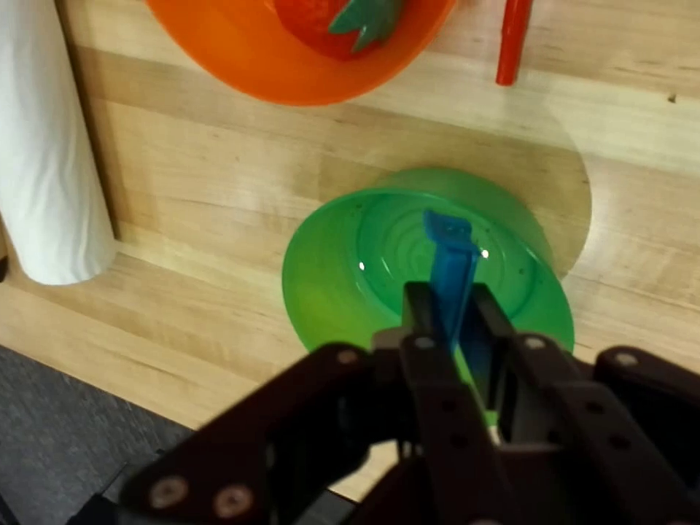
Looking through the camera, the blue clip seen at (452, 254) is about 14.9cm away.
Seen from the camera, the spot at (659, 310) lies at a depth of 22.8cm.
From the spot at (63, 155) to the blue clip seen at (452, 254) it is 24.1cm.
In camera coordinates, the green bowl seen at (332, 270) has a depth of 26.7cm.
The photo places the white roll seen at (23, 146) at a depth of 28.3cm.
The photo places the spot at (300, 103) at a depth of 19.1cm.
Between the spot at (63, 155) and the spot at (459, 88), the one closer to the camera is the spot at (459, 88).
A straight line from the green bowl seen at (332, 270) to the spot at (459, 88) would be 10.5cm long.
